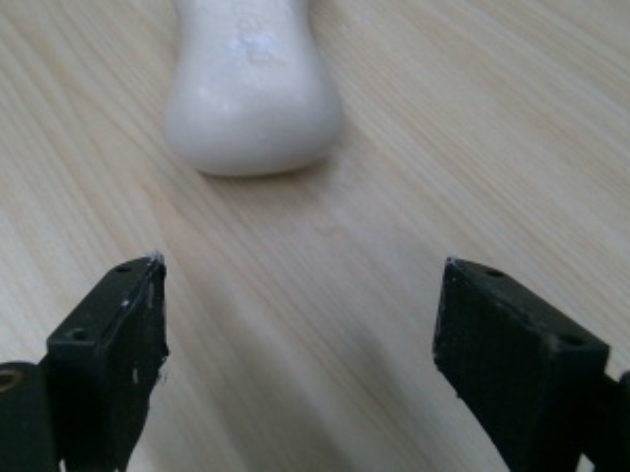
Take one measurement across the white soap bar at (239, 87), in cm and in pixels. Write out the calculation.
Actual size ≈ 4.5 cm
Edges: (173, 87), (333, 87)
Apparent size = 333 − 173 = 160 px
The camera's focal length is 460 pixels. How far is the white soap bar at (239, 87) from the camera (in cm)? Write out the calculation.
Distance from the camera = focal length × actual size / apparent size = 460 × 4.5 / 160 = 12.9 cm
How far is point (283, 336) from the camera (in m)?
0.131
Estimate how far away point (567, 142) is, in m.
0.152
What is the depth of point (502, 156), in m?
0.150
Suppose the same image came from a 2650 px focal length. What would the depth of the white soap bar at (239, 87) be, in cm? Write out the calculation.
Distance from the camera = focal length × actual size / apparent size = 2650 × 4.5 / 160 = 74.5 cm
